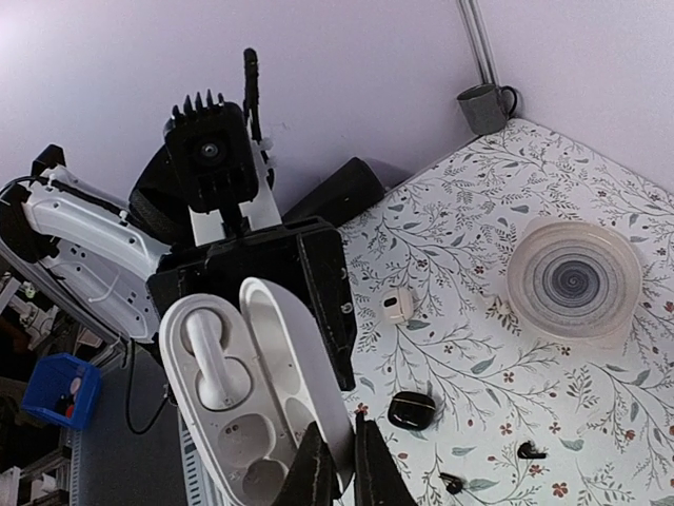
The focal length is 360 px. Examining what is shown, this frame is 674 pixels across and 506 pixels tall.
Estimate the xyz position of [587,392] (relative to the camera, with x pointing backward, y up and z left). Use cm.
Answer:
(-30.6, -15.5, -27.1)

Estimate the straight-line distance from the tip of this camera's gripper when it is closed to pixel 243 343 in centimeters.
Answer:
3.9

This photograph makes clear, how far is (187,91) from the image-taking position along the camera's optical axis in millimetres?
526

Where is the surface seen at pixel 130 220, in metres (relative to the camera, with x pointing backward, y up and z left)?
(-0.288, 0.027, 0.189)

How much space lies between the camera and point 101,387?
2.197 ft

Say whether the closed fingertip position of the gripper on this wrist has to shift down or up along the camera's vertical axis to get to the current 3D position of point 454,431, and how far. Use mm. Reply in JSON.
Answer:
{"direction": "down", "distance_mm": 149}

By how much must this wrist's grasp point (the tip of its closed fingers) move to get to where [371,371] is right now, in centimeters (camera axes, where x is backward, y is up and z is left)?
(-35.8, -10.5, -4.1)

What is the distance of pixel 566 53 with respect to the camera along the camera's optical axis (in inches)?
17.87

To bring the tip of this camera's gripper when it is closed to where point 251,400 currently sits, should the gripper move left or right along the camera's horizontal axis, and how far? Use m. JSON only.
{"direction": "left", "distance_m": 0.026}

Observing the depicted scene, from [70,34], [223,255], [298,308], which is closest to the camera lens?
[298,308]

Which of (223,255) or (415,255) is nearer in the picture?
(223,255)

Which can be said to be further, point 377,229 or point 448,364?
point 377,229

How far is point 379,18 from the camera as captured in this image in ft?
1.838

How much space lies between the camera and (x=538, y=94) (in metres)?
0.582

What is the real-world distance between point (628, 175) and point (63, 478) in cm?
126.1

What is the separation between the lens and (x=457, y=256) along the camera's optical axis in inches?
20.27

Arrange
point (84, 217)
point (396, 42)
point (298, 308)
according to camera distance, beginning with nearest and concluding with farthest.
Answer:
point (298, 308)
point (84, 217)
point (396, 42)

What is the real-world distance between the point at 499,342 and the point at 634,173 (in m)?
0.384

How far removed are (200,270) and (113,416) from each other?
0.659 metres

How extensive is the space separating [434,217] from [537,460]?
0.409 m

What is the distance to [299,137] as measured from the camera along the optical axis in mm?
643

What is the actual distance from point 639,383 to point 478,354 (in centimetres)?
20.3

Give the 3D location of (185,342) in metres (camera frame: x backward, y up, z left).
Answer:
(-0.087, -0.024, 0.040)

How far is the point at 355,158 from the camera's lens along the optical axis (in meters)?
0.665

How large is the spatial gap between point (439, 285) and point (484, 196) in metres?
0.190

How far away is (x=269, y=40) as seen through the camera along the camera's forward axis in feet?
1.727

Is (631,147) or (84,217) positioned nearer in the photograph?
(84,217)
